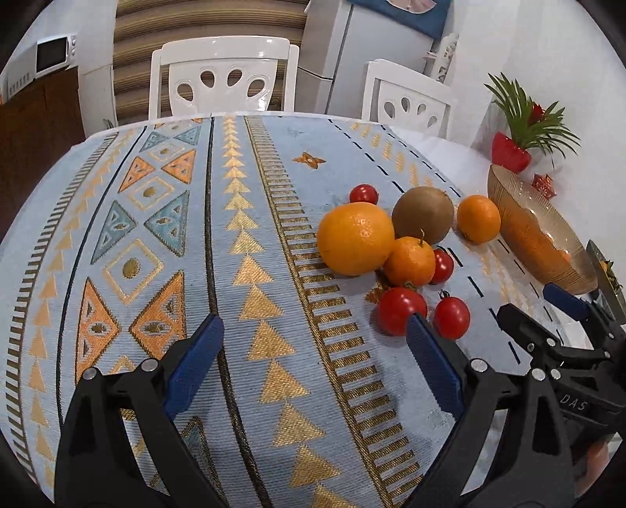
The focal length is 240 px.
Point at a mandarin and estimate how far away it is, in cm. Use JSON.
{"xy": [355, 233], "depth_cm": 15.0}
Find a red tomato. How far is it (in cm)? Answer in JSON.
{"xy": [398, 304], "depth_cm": 13.8}
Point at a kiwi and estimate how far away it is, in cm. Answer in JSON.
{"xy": [427, 208], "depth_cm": 18.7}
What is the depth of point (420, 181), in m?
0.325
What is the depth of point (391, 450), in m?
0.098
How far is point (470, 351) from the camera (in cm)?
15.1
